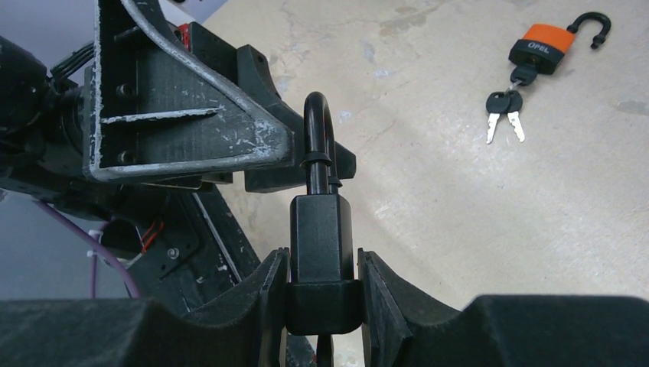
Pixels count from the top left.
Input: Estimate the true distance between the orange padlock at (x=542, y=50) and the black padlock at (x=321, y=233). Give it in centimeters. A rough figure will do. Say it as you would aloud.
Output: Thirty-three centimetres.
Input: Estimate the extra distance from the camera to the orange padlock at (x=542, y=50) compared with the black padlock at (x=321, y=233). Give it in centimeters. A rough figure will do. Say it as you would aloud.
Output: Twenty centimetres.
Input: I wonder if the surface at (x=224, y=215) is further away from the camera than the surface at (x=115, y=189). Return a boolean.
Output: True
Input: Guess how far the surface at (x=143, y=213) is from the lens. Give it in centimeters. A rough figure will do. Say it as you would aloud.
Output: Forty centimetres.
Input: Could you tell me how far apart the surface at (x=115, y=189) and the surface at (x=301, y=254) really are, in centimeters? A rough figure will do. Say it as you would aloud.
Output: Thirty-two centimetres.
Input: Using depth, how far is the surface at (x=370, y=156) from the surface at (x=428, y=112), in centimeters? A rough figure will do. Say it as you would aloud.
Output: Eight centimetres.
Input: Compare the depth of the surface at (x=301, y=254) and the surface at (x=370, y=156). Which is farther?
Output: The surface at (x=370, y=156).
